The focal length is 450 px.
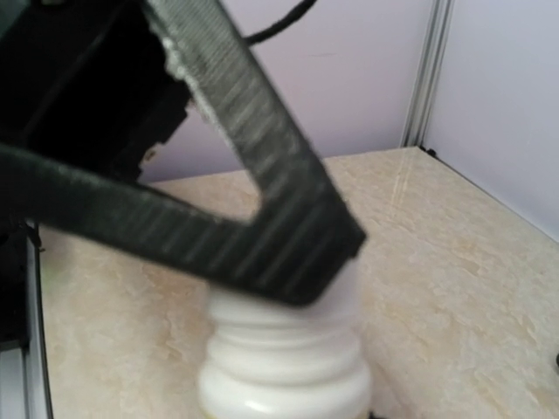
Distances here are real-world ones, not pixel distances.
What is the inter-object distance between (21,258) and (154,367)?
0.23m

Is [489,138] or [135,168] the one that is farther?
[489,138]

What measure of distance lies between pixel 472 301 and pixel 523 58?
1.424ft

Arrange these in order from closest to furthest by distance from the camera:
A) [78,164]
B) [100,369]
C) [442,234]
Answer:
1. [78,164]
2. [100,369]
3. [442,234]

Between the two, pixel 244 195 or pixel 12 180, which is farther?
pixel 244 195

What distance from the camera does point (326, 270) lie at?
6.2 cm

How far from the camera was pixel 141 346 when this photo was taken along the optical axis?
1.343ft

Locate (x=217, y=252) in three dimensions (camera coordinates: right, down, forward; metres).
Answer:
(-0.008, 0.006, 0.062)

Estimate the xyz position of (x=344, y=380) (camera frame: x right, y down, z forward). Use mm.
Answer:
(12, 29, 72)

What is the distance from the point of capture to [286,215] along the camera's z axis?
0.06 meters

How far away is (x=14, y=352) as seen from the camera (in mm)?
379

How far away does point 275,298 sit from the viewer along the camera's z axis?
0.06 metres

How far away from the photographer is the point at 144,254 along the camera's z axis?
6.3 cm

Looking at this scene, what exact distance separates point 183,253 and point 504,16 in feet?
2.66

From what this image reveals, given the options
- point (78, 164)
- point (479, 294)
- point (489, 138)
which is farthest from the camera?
point (489, 138)

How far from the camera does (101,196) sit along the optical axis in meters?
0.06

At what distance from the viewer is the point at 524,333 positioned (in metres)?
0.46

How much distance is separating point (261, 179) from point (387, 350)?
0.41 meters

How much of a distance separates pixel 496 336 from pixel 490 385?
0.07 m

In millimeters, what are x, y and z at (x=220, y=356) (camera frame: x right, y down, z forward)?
(-9, 25, 72)

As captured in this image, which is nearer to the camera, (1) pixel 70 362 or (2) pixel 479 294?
(1) pixel 70 362

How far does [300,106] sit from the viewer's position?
77.9 centimetres

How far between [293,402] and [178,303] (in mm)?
416
